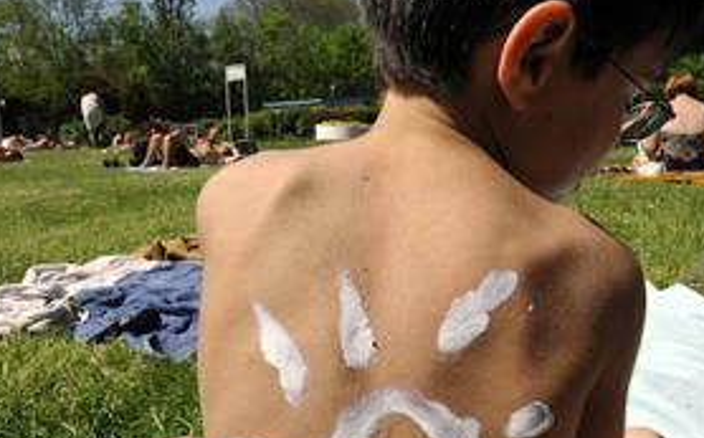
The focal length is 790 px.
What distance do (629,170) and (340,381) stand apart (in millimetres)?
10929

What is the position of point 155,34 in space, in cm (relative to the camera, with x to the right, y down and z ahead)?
(-1128, -1047, 4709)

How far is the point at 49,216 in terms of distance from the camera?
8.69 m

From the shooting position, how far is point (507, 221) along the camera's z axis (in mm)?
1012

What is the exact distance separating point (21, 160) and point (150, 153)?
669 cm

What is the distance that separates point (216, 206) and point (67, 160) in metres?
21.4

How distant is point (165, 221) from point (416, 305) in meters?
7.11

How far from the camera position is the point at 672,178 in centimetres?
998

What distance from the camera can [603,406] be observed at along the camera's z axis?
1084 mm

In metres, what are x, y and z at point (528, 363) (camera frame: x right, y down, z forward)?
(0.23, 0.19, 1.00)

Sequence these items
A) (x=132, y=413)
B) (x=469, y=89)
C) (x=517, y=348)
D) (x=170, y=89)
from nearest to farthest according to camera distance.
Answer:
1. (x=517, y=348)
2. (x=469, y=89)
3. (x=132, y=413)
4. (x=170, y=89)

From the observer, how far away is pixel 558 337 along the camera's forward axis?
100 centimetres

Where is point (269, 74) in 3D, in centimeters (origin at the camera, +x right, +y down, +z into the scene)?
(-561, -969, 5549)

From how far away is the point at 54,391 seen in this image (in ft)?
10.2

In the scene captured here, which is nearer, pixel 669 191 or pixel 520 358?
pixel 520 358

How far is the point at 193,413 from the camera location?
2.89 m

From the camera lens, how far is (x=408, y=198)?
1.04 meters

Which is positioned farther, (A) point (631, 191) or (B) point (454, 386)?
(A) point (631, 191)

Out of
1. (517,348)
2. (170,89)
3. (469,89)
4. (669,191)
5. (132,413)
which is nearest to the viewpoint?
(517,348)

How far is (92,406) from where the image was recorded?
2.96 m

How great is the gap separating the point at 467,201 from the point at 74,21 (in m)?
58.8

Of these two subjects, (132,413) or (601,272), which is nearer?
(601,272)

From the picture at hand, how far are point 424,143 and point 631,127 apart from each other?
0.90 metres
